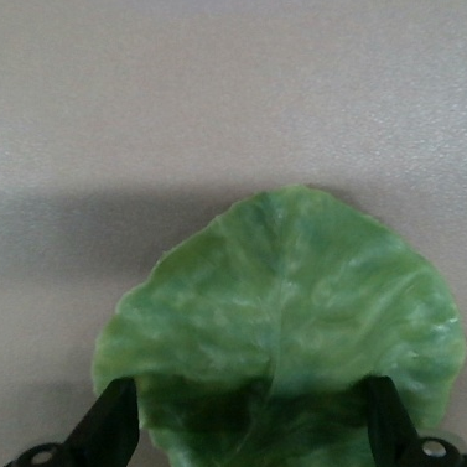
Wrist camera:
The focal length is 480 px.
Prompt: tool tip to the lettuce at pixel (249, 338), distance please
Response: The lettuce at pixel (249, 338) is 3.4 cm away.

